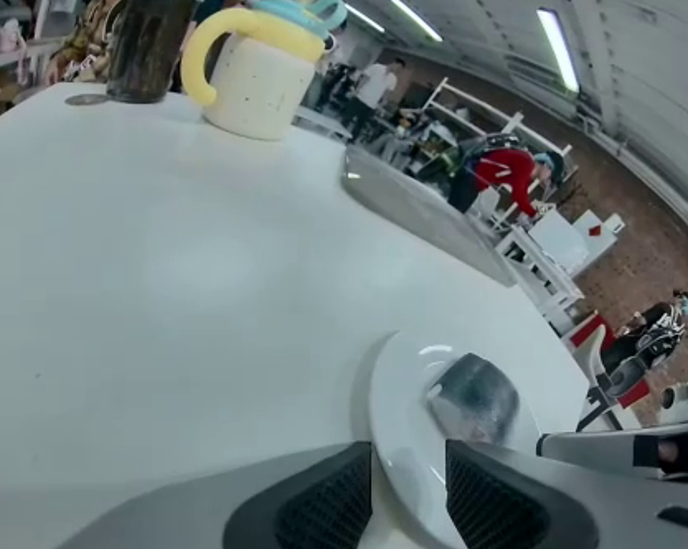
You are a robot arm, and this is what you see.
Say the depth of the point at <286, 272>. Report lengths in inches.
Depth: 6.3 in.

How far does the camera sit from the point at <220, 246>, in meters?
About 0.153 m from the camera.

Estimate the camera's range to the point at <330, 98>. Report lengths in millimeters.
About 3981 mm.

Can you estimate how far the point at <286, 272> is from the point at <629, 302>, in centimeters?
About 403.5 cm apart.

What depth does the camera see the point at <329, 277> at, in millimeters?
Estimated at 176 mm.

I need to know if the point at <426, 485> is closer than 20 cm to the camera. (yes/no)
yes

